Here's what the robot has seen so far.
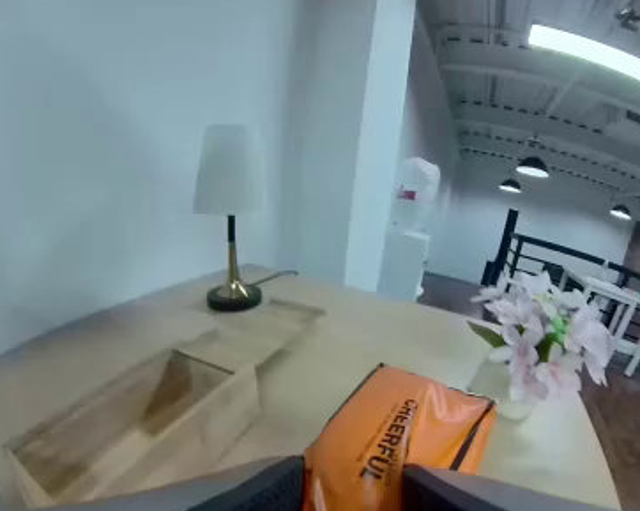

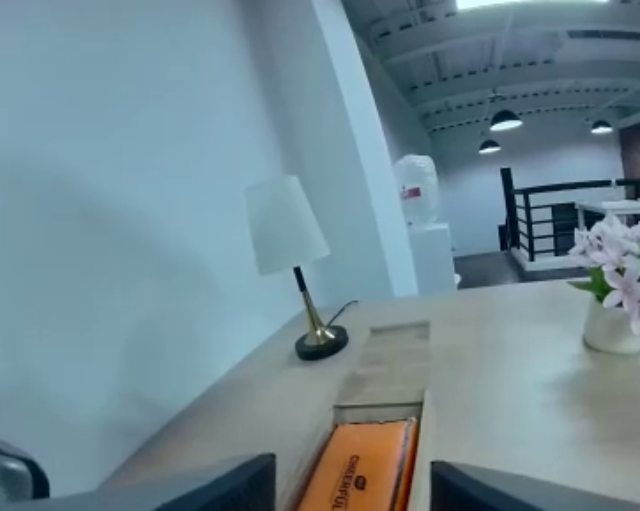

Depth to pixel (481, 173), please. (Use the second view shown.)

~473.4cm

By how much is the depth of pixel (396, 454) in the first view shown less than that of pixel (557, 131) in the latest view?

370.6cm

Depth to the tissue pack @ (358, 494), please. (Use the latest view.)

~14.3cm

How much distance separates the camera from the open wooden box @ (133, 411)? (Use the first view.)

~24.1cm

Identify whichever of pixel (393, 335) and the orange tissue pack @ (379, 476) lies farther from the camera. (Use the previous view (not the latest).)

Pixel (393, 335)

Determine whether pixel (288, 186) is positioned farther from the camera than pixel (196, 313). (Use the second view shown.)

Nope

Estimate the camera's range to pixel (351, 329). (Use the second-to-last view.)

~52.5cm

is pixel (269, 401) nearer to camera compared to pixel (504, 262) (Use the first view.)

Yep

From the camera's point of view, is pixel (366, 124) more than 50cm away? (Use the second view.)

Yep

